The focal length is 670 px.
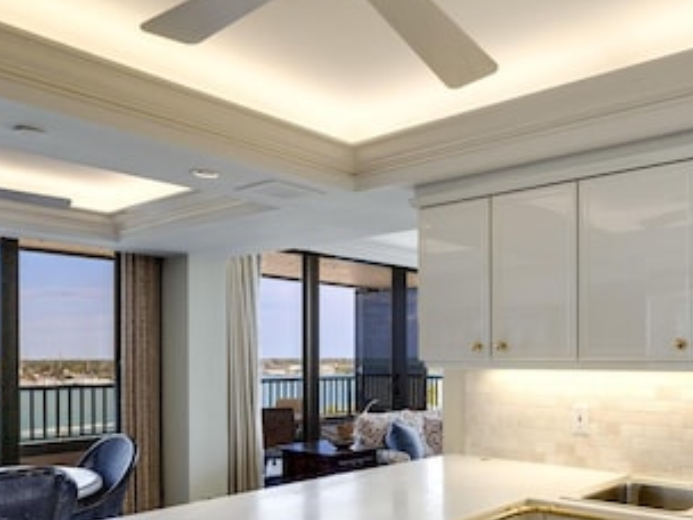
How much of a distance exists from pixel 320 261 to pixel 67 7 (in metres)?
4.90

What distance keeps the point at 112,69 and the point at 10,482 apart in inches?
73.6

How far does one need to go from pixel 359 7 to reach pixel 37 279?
4.44m

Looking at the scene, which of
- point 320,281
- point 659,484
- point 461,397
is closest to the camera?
point 659,484

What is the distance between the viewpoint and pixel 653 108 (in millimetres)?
2275

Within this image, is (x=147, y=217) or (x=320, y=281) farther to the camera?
(x=320, y=281)

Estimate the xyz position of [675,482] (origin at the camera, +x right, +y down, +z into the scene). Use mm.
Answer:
(1347, 907, 2450)

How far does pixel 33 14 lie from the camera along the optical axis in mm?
2643

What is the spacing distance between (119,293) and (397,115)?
146 inches

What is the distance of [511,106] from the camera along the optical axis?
268cm

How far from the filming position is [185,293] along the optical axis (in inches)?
241

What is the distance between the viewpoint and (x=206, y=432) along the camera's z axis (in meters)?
6.09

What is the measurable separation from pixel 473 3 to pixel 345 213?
1.90m

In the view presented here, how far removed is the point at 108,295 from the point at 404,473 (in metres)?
4.12

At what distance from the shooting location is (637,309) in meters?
2.44

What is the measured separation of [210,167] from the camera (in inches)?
130

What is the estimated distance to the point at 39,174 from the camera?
4.81 m

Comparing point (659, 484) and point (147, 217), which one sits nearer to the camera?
point (659, 484)

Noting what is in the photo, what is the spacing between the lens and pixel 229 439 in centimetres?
634

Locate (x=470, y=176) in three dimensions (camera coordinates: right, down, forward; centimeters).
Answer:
(59, -38, 313)

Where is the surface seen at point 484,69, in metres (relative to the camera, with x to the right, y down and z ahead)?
(0.39, -0.52, 1.90)

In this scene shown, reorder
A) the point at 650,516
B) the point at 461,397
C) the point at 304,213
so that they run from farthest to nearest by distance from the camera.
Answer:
the point at 304,213
the point at 461,397
the point at 650,516

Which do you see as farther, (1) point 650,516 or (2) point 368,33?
(2) point 368,33
